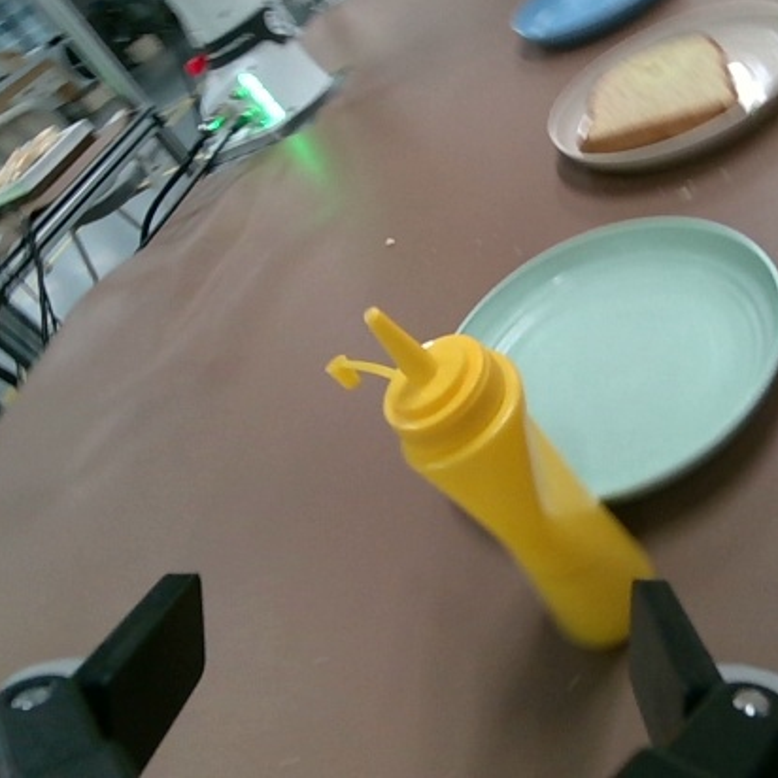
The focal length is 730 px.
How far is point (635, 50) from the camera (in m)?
0.63
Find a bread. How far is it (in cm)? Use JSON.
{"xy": [669, 87], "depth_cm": 54.9}
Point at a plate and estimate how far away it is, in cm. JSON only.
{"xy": [761, 36], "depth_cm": 56.1}
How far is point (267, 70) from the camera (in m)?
1.05
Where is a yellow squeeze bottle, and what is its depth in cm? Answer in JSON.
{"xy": [456, 395], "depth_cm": 21.4}
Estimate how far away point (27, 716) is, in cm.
10.0
